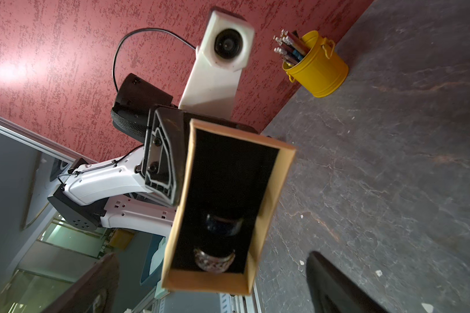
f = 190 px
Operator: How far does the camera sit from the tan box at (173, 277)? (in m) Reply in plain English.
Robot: It's about 0.097 m away.
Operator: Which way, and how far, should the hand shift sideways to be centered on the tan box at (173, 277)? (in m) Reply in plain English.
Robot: Estimate: 0.018 m to the left.
